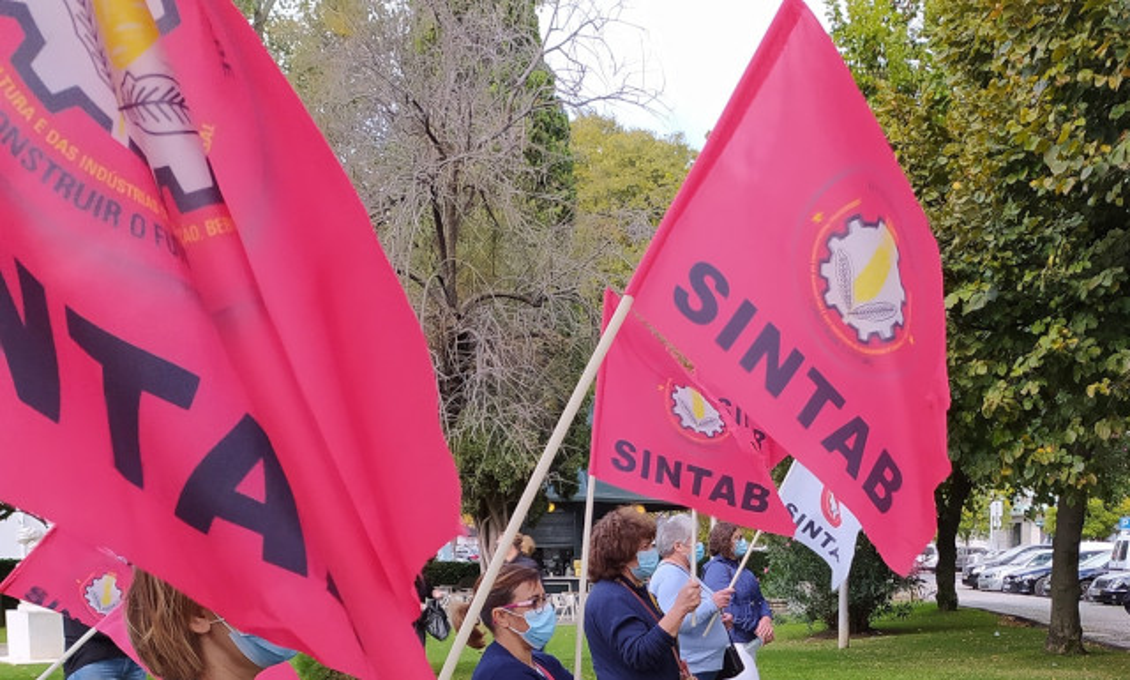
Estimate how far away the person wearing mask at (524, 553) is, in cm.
1100.0
